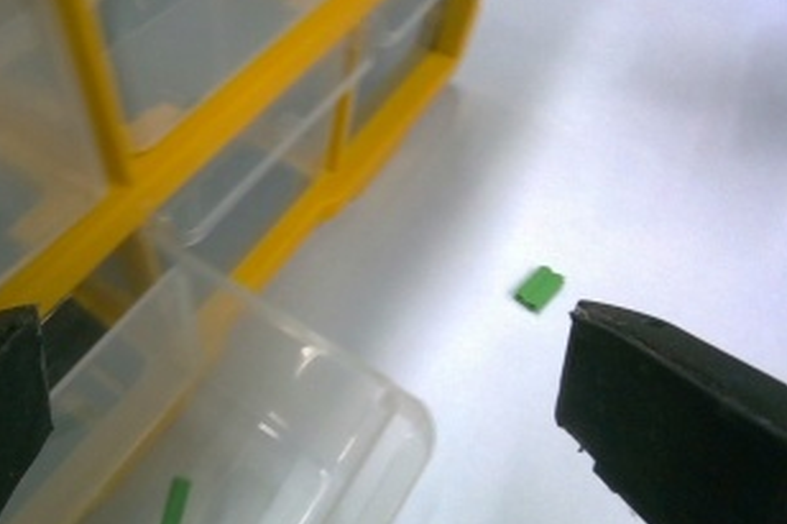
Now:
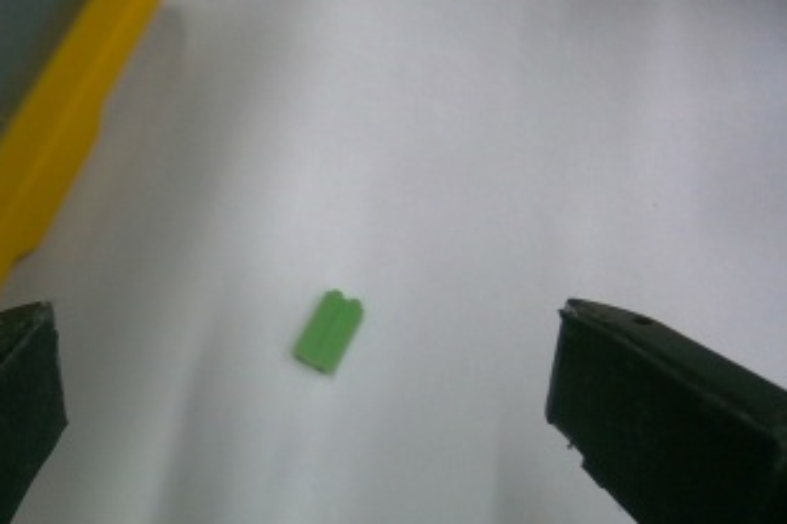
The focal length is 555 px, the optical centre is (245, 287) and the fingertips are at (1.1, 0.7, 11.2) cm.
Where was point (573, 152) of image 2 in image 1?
[724, 228]
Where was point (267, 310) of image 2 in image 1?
[497, 268]
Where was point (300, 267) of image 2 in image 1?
[523, 250]
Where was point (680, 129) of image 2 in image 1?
out of view
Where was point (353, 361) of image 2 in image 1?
[552, 309]
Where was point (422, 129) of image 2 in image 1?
[615, 191]
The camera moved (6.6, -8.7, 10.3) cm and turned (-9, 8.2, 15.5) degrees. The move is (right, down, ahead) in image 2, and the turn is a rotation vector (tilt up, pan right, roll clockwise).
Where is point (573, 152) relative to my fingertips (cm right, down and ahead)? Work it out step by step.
In image 1: (724, 228)
Lens distortion: small
Corrected for the turn = (724, 228) rotated by (9, -8.2, -15.5) degrees = (577, 39)
Disparity in y = 39 - 152 = -113 px
Pixels from centre = 39 - 287 = -248 px
Depth = (focal length * move down - pixels from centre * move ahead) / disparity = (555 * (-8.7) - (-248) * 10.3) / (-113) = (-4828.5 - (-2554.4)) / (-113) = -2274.1 / (-113) = 20.1 cm
Right of the camera ≈ 12.0 cm
Down from the camera ≈ -5.0 cm
From the fingertips = (right, down, depth) - fingertips = (12.0, -5.0, 20.1) - (1.1, 0.7, 11.2) = (10.9, -5.7, 8.9) cm
Between the fingers? no
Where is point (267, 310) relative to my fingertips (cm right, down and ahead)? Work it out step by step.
In image 1: (497, 268)
Lens distortion: small
Corrected for the turn = (497, 268) rotated by (9, -8.2, -15.5) degrees = (387, 129)
Disparity in y = 129 - 310 = -181 px
Pixels from centre = 129 - 287 = -158 px
Depth = (focal length * move down - pixels from centre * move ahead) / disparity = (555 * (-8.7) - (-158) * 10.3) / (-181) = (-4828.5 - (-1627.4)) / (-181) = -3201.1 / (-181) = 17.7 cm
Right of the camera = (x - centre x) * depth / focal length = (267 - 245) * 17.7 / 555 = 0.7 cm
Down from the camera = (y - centre y) * depth / focal length = (310 - 287) * 17.7 / 555 = 0.7 cm
From the fingertips = (right, down, depth) - fingertips = (0.7, 0.7, 17.7) - (1.1, 0.7, 11.2) = (-0.4, 0.0, 6.5) cm
Between the fingers? no
